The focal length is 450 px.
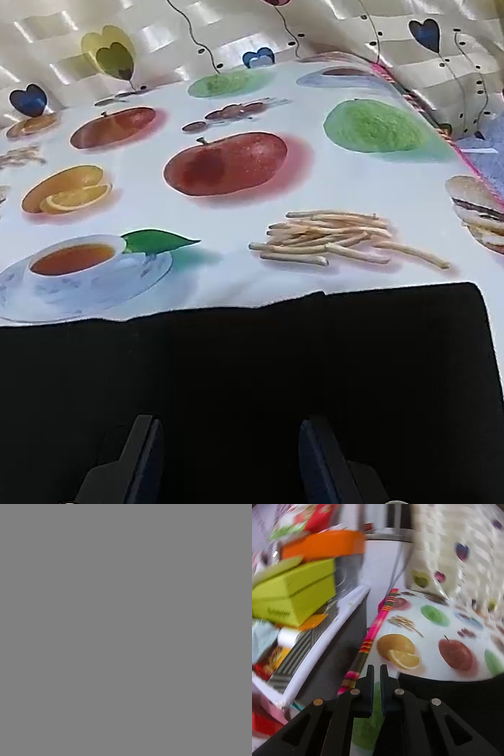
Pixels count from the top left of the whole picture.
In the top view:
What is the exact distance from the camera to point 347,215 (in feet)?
0.733

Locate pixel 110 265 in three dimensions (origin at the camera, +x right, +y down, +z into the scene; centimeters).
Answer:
(-7.2, 0.6, 22.0)

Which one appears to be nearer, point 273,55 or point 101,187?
point 101,187

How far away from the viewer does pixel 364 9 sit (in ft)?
1.386

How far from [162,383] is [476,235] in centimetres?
15.9

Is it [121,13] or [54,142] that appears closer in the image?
[54,142]

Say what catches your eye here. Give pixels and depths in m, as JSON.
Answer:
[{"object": "black pants", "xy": [115, 360], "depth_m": 0.152}]

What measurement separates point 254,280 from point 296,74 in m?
0.288

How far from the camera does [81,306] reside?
199mm

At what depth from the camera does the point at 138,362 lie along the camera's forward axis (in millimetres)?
149

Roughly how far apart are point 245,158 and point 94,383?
186mm

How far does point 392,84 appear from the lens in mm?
382

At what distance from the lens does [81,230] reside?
252 millimetres

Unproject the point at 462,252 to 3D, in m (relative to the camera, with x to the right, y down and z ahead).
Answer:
(0.097, -0.002, 0.190)

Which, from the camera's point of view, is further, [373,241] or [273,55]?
[273,55]

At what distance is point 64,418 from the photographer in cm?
13.7

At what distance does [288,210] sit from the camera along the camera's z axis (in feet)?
0.767

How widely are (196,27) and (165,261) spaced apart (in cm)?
34.8
